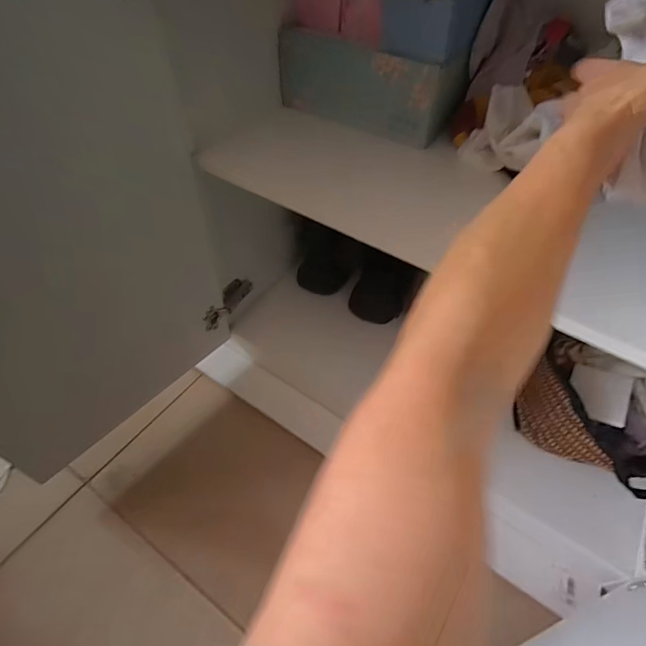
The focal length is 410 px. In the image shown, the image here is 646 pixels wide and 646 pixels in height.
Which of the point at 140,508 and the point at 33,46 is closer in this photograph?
the point at 33,46

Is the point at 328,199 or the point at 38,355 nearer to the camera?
the point at 38,355

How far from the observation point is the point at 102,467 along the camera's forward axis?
0.74 metres

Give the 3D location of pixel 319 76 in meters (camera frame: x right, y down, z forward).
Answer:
(-0.006, -0.385, 0.637)

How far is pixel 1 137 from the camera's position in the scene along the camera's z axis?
364 millimetres

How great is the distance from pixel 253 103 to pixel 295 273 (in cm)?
34.7

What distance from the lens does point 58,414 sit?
61.0 cm

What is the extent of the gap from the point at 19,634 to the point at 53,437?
319mm

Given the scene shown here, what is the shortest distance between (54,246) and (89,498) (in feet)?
1.56

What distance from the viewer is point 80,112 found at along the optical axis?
0.49 metres

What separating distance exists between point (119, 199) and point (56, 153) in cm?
11.8

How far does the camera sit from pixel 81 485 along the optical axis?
0.74 meters

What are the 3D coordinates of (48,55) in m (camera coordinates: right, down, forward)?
(-0.306, -0.298, 0.455)

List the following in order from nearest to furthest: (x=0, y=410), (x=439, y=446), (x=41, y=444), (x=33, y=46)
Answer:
1. (x=439, y=446)
2. (x=33, y=46)
3. (x=0, y=410)
4. (x=41, y=444)

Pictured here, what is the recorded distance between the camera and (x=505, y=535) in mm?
671

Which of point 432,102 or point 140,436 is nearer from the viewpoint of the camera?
point 432,102

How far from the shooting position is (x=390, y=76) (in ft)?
1.81

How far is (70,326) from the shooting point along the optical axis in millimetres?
546

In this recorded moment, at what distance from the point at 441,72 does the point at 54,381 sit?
2.143ft

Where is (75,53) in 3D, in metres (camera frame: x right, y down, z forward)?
(-0.300, -0.325, 0.494)

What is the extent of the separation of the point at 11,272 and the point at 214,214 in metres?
0.37

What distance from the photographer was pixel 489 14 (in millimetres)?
538

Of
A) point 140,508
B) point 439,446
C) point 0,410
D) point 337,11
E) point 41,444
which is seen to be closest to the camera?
point 439,446
